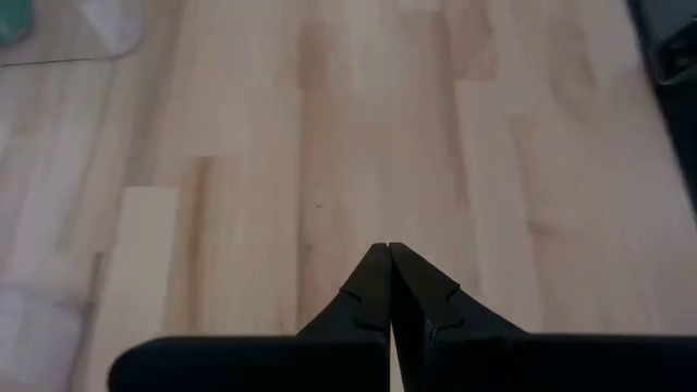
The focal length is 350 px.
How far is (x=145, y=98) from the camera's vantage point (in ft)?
0.97

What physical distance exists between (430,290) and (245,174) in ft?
0.78

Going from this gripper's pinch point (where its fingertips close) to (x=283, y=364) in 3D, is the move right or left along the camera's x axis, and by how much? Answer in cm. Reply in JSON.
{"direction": "left", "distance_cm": 1.7}

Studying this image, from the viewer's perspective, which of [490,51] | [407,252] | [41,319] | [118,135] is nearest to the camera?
[407,252]

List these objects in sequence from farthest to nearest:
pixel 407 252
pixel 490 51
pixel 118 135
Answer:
pixel 490 51 → pixel 118 135 → pixel 407 252

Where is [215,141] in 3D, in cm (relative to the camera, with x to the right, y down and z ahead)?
(-11.2, -4.9, 29.0)

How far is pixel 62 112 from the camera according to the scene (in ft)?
0.94

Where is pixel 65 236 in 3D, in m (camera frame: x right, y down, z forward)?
(-0.212, 0.027, 0.259)

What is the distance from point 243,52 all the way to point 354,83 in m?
0.10

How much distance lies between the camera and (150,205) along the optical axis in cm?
27.0

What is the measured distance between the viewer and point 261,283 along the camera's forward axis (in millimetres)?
259

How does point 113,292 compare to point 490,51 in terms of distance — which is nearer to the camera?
point 113,292

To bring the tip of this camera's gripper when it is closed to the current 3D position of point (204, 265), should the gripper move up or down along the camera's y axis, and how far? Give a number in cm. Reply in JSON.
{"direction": "down", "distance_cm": 2.9}

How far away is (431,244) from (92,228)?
0.848 ft

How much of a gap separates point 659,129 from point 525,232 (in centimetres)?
17.7

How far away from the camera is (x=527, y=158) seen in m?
0.31

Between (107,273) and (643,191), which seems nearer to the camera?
(107,273)

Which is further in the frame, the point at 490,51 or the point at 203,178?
the point at 490,51

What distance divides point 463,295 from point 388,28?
1.060 ft

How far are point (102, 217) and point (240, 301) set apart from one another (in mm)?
124

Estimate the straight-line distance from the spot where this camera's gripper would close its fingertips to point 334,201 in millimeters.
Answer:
175

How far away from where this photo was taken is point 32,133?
0.28 m

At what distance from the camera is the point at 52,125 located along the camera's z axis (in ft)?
0.93

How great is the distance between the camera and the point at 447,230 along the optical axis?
0.28m

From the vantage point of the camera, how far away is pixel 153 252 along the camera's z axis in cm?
26.0

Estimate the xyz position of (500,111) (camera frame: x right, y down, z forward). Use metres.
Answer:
(0.135, -0.080, 0.318)

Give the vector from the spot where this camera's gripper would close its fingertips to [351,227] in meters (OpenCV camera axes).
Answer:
(-0.010, 0.002, 0.167)
